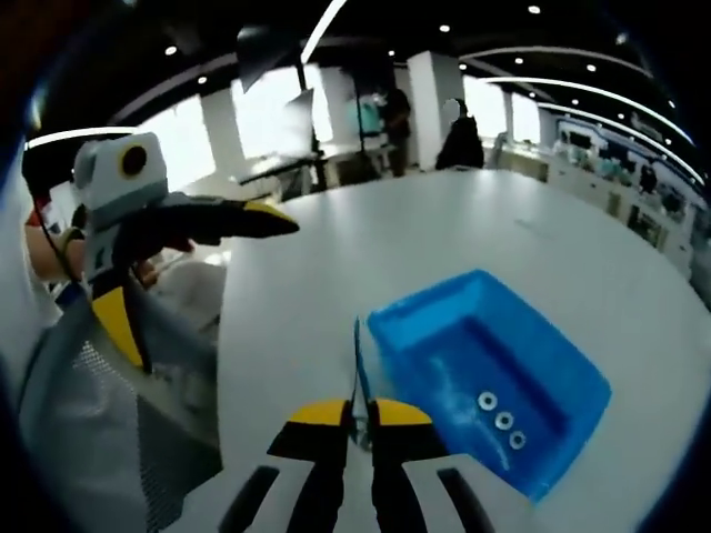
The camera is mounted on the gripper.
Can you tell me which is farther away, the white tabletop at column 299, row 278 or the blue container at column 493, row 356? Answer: The white tabletop.
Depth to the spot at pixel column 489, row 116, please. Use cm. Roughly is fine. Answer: 319 centimetres.
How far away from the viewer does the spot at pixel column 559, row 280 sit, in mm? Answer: 247 millimetres.
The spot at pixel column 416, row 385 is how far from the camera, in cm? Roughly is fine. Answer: 13 centimetres.
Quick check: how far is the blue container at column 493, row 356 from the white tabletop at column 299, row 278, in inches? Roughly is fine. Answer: 10 inches.
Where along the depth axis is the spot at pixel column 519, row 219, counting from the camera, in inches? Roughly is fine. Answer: 16 inches.
